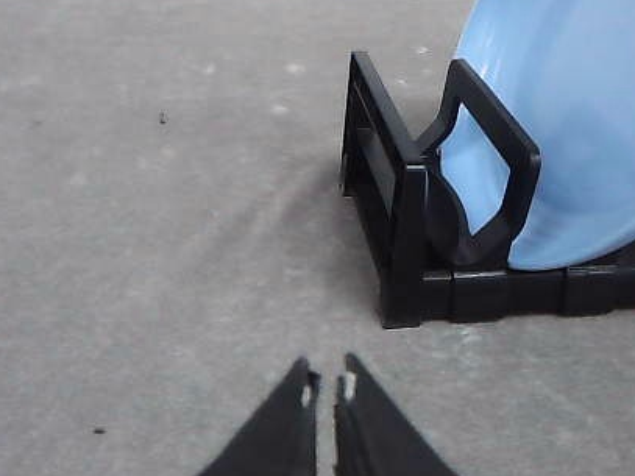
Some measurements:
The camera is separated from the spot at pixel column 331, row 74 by 21.2 inches.
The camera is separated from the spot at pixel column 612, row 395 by 11.0 inches.
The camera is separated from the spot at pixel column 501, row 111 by 12.1 inches.
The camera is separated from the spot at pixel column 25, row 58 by 21.0 inches.
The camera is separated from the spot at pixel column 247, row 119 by 18.4 inches.
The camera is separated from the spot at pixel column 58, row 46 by 22.0 inches.
